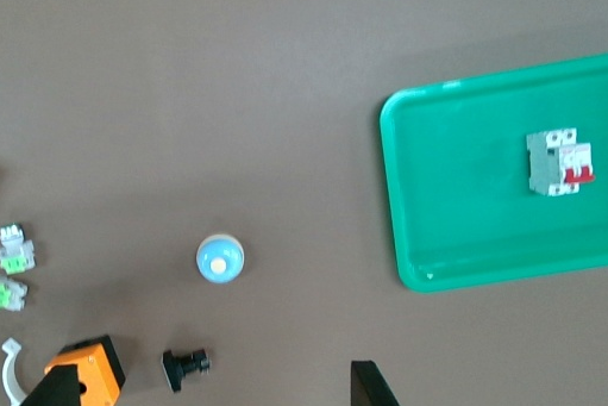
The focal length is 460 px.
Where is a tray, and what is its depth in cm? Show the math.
Location: (471, 225)
Edges: (497, 74), (528, 277)
Apparent size = √((528 − 497)² + (277 − 74)²) = 205 px
Actual size ≈ 26.5 cm
Depth = focal length × actual size ÷ apparent size = 460 × 26.5 ÷ 205 = 59.5 cm
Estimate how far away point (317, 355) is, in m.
0.657
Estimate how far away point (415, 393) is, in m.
0.662
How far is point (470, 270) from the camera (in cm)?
60.8
